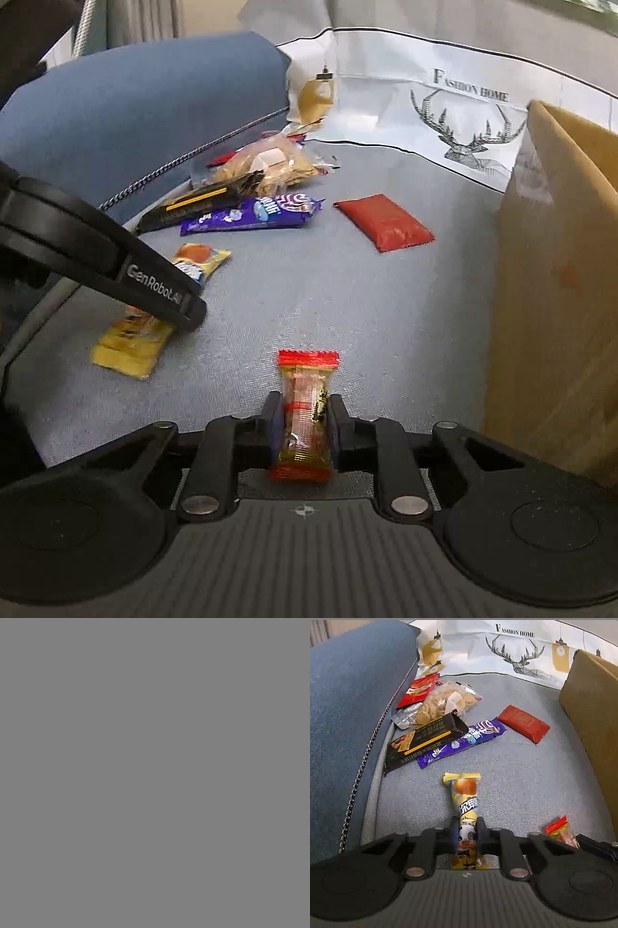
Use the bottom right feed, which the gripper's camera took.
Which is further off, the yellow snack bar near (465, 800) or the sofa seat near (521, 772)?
The sofa seat
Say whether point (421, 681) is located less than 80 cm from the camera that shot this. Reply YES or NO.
YES
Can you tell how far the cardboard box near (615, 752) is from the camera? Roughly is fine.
~16 cm
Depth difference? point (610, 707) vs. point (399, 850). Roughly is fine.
~9 cm
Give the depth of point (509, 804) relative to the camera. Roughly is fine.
~18 cm
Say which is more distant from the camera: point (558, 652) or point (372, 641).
Point (558, 652)
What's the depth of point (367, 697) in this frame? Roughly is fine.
~17 cm
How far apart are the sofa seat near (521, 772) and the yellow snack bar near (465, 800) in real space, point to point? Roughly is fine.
~9 cm
